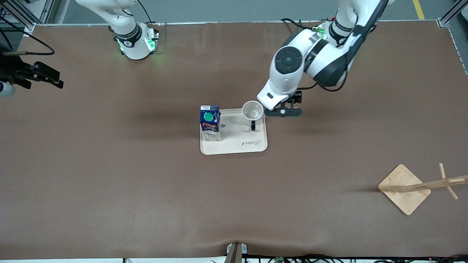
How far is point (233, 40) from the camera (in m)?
1.305
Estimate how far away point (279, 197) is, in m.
1.024
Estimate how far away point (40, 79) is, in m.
0.603
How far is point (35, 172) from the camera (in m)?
1.079
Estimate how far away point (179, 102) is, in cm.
119.0
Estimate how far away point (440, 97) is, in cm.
117.9
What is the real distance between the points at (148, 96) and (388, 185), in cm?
116.8
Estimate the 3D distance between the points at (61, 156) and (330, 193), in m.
1.214
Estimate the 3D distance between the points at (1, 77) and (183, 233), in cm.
76.2
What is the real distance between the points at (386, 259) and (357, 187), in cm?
28.3
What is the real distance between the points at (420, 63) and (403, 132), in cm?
43.2
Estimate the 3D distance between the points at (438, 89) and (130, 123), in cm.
152.3
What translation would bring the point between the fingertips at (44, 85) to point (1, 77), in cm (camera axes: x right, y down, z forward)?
0.5, 0.8, -12.9
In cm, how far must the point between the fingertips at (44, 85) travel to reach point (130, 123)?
49.9
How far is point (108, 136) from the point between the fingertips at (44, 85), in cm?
50.0
